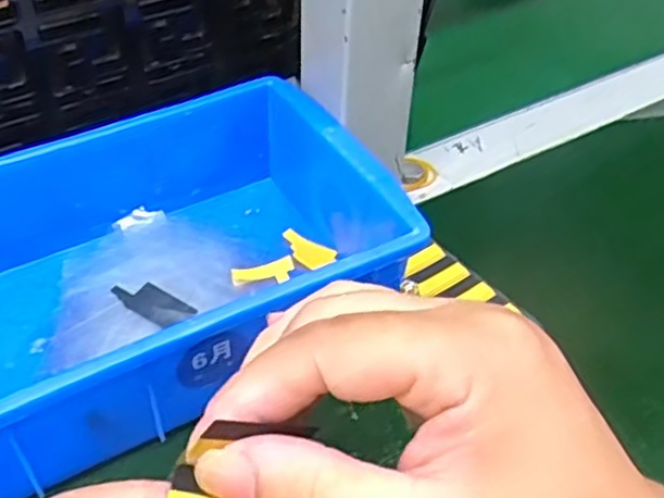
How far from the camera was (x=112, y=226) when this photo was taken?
1.150ft

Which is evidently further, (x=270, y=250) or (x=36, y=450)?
(x=270, y=250)

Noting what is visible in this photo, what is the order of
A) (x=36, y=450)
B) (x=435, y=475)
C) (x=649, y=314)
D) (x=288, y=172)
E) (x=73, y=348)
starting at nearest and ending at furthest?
(x=435, y=475) < (x=36, y=450) < (x=73, y=348) < (x=649, y=314) < (x=288, y=172)

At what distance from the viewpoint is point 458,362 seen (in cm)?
15.3

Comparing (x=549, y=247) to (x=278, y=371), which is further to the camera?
(x=549, y=247)

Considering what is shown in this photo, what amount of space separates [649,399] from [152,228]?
0.238 m

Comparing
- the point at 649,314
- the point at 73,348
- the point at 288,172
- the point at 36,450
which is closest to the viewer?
the point at 36,450

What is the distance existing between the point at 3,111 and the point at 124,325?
12.1 cm

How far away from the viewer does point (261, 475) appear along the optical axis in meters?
0.157

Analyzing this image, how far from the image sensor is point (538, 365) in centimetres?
15.5

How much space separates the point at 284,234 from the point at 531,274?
0.398 ft

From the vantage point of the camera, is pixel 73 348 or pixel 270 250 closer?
pixel 73 348

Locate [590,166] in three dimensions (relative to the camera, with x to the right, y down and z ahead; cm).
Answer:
(14.9, -4.7, 41.9)

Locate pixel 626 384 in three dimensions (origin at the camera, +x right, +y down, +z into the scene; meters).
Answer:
(0.125, 0.058, 0.309)

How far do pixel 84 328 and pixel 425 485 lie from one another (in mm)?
204

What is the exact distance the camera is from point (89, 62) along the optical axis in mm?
338

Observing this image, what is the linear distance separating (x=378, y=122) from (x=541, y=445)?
0.216 meters

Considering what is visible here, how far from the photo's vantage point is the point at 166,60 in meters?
0.360

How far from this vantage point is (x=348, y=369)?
6.15 inches

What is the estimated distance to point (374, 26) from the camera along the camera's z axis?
0.310 meters

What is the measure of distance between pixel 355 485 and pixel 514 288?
20.7cm

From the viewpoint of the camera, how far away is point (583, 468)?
0.150 meters

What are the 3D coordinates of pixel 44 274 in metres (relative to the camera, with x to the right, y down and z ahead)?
(-0.135, 0.012, 0.333)
